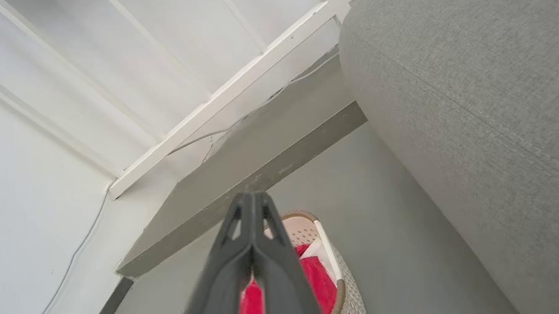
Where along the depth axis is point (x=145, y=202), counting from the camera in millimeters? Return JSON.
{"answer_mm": 1007}
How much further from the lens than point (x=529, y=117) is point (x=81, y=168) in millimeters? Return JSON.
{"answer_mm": 654}
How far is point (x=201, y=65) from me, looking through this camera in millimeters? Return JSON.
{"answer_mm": 994}
